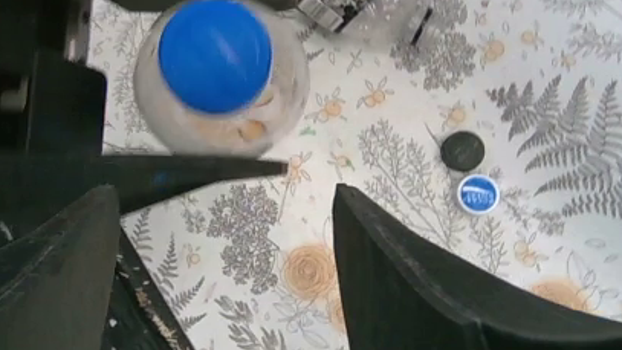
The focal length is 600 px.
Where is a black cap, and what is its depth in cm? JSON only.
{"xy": [460, 149], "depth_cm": 44.0}
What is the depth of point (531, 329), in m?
0.063
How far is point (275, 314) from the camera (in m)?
0.457
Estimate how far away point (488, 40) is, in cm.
46.1
